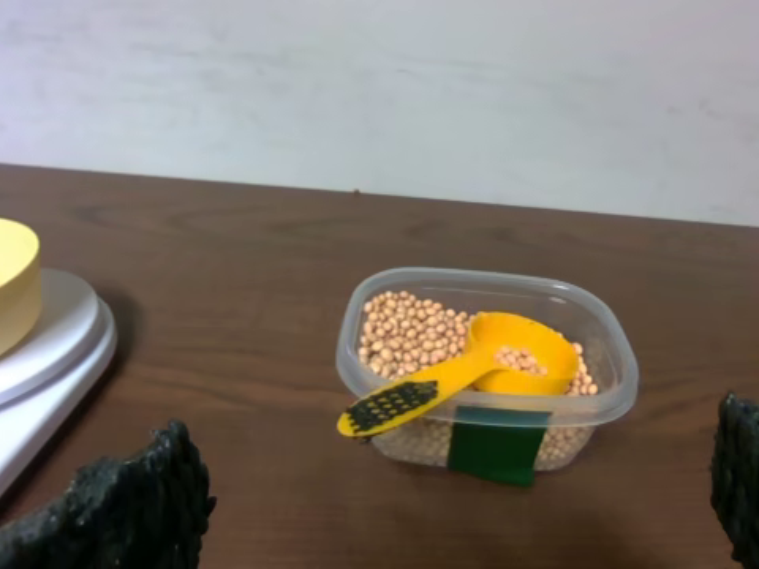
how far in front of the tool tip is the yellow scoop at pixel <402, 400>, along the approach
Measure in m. Roughly 0.108 metres
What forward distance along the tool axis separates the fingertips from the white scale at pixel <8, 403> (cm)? Roughly 14.3 centimetres
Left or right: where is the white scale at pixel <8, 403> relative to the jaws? Left
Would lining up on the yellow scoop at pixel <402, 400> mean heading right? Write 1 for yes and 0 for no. 0
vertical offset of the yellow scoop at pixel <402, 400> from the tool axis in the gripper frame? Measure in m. Down by 0.068 metres
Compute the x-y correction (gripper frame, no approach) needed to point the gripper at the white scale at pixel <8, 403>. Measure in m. Left by 0.229 metres / down by 0.099 metres
